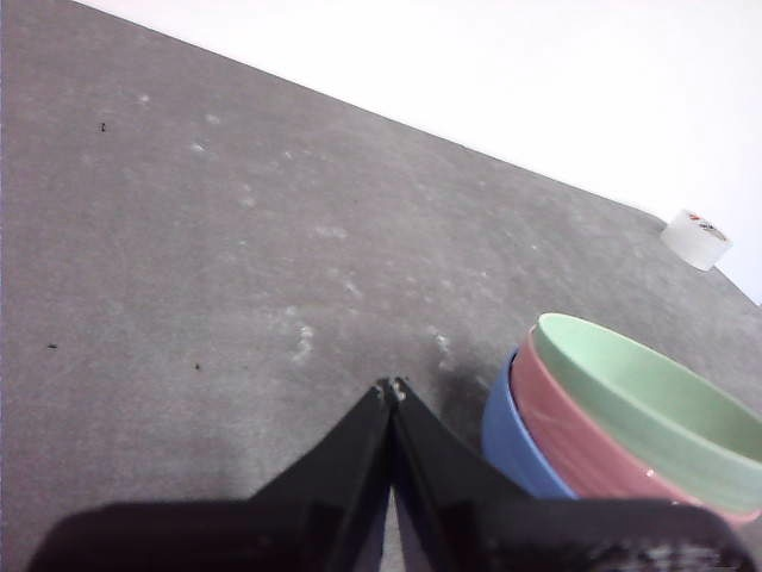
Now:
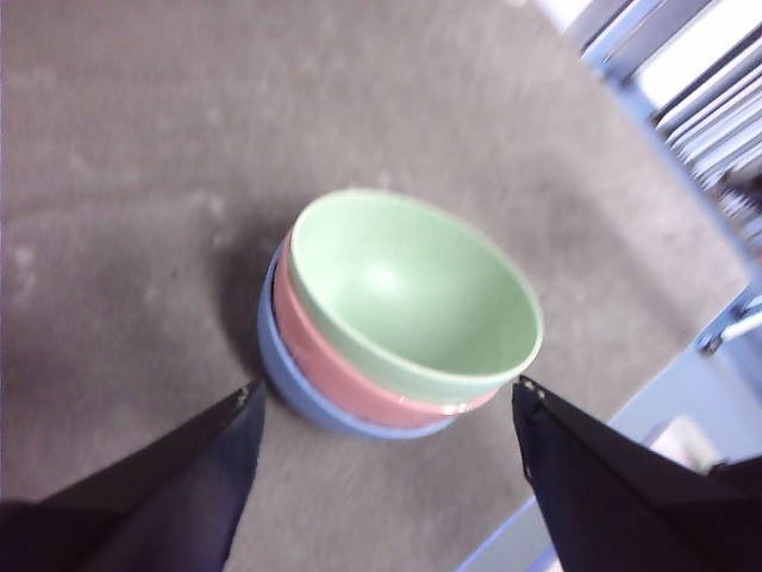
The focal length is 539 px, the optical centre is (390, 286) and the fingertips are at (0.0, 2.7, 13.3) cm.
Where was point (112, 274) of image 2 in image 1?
[363, 363]
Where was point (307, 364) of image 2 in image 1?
[547, 427]
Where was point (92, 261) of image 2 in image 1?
[351, 350]
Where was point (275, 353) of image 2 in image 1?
[513, 431]
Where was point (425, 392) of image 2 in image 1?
[681, 467]
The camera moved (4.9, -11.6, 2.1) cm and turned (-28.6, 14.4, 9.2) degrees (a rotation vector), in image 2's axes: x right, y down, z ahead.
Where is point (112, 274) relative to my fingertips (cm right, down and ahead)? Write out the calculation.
Same point in image 1: (363, 363)
Lens distortion: small
With the camera's turn undone = (363, 363) rotated by (28.6, -14.4, -9.2) degrees = (205, 98)
Disparity in y = 98 - 274 = -176 px
Pixels from centre = 98 - 286 = -188 px
Depth = (focal length * move down - pixels from centre * move ahead) / disparity = (539 * (-11.6) - (-188) * 2.1) / (-176) = (-6252.4 - (-394.8)) / (-176) = -5857.6 / (-176) = 33.3 cm
Right of the camera ~ -17.0 cm
Down from the camera ~ -0.7 cm
From the fingertips = (right, down, depth) - fingertips = (-17.0, -0.7, 33.3) - (0.0, 2.7, 13.3) = (-17.0, -3.4, 20.0) cm
Is that point where the fingertips would close? no
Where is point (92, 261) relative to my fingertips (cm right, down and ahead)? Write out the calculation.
Same point in image 1: (351, 350)
Lens distortion: small
With the camera's turn undone = (351, 350) rotated by (28.6, -14.4, -9.2) degrees = (188, 84)
Disparity in y = 84 - 261 = -177 px
Pixels from centre = 84 - 286 = -202 px
Depth = (focal length * move down - pixels from centre * move ahead) / disparity = (539 * (-11.6) - (-202) * 2.1) / (-177) = (-6252.4 - (-424.2)) / (-177) = -5828.2 / (-177) = 32.9 cm
Right of the camera ~ -18.0 cm
Down from the camera ~ -1.5 cm
From the fingertips = (right, down, depth) - fingertips = (-18.0, -1.5, 32.9) - (0.0, 2.7, 13.3) = (-18.0, -4.2, 19.6) cm
Is that point where the fingertips would close? no
